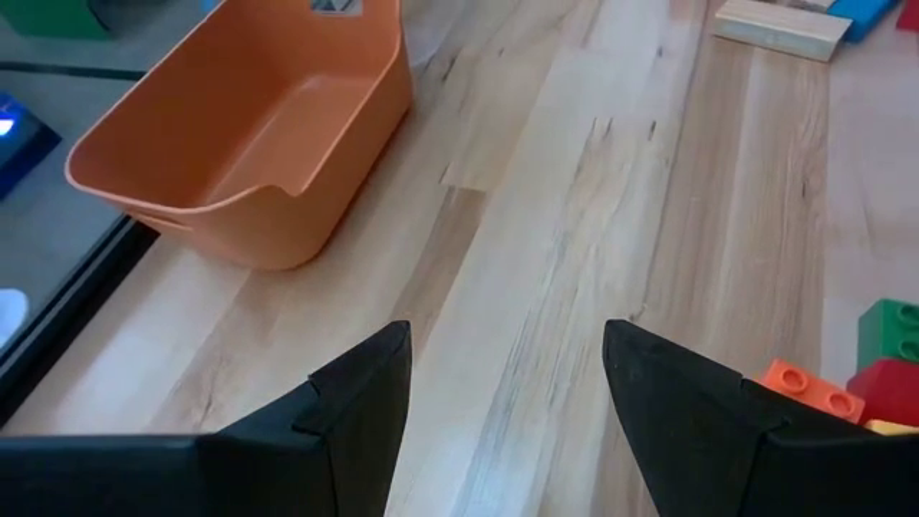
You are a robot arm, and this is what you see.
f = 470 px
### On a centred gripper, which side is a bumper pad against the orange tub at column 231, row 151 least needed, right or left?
right

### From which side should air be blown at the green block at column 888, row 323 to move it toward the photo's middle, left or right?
right

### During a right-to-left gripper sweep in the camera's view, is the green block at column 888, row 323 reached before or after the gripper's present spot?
before

